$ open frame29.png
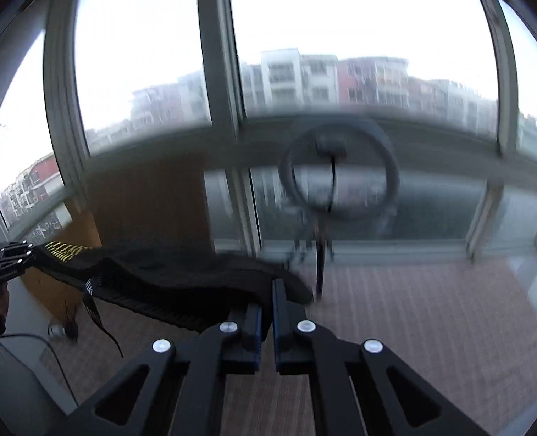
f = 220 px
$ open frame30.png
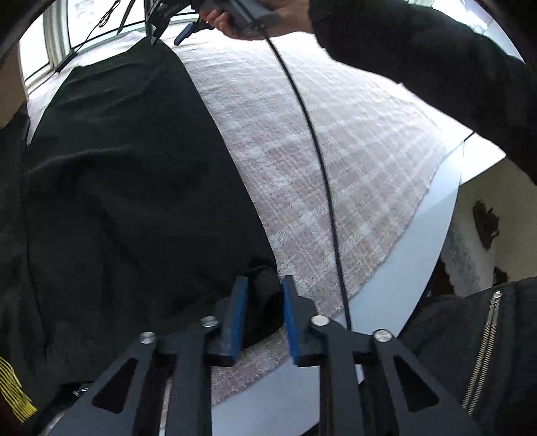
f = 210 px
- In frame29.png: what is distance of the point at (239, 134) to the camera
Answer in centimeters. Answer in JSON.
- {"estimate_cm": 53.7}
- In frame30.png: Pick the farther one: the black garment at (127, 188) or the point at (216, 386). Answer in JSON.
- {"estimate": "black garment at (127, 188)"}
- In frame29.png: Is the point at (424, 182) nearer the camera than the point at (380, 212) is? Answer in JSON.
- {"estimate": false}
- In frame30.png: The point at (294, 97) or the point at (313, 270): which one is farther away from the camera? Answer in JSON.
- {"estimate": "point at (294, 97)"}
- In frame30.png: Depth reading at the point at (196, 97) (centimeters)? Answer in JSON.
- {"estimate_cm": 17.5}
